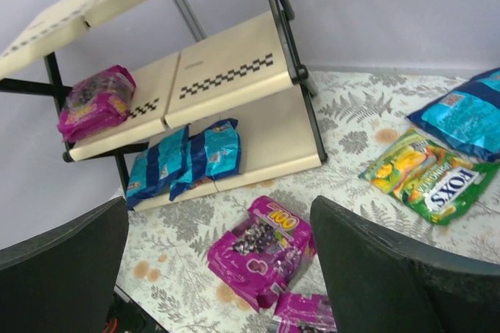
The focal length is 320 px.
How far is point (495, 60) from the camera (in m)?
0.607
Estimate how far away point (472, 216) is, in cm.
47.3
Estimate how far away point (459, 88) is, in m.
0.573
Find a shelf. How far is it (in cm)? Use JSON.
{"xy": [228, 73], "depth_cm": 57.7}
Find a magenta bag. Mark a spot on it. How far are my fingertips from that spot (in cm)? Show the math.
Where the fingertips would meet: pixel (218, 204), depth ≈ 14.9 cm
Magenta bag: pixel (96, 102), depth ≈ 61.0 cm
Ahead = object depth − fingertip depth = 61.0 − 14.9 = 46.1 cm
Right of the fingertips ≈ -23.8 cm
Down from the fingertips ≈ -13.8 cm
Total distance = √(ahead² + right² + down²) = √(46.1² + (-23.8)² + (-13.8)²) = 53.7 cm
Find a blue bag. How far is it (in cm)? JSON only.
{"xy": [476, 113], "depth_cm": 52.3}
